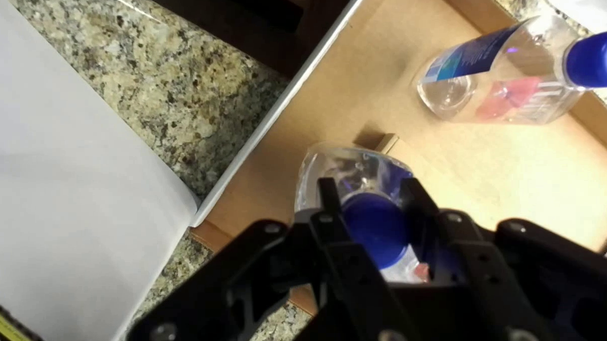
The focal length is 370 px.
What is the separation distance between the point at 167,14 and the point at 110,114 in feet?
0.338

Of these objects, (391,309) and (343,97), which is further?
(343,97)

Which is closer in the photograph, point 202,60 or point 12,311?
point 12,311

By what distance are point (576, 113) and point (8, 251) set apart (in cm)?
47.7

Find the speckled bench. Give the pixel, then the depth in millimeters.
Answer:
(206, 72), 339 millimeters

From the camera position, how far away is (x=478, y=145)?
385 millimetres

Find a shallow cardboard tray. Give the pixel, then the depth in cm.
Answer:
[513,173], 39.5 cm

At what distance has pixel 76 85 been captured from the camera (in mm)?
288

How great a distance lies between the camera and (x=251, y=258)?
0.104 metres

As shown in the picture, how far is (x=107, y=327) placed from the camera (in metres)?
0.117

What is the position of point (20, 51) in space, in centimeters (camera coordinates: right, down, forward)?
(-18.4, -7.8, 24.0)

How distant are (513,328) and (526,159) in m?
0.381

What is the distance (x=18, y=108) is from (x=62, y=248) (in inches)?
3.63

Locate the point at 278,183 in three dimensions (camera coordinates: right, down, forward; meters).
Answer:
(-0.024, 0.013, 0.359)

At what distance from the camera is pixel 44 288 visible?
0.352 feet

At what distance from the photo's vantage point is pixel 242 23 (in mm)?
1140

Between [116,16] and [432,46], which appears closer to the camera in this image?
[116,16]

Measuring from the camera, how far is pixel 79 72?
0.324 meters

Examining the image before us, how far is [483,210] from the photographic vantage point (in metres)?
0.391
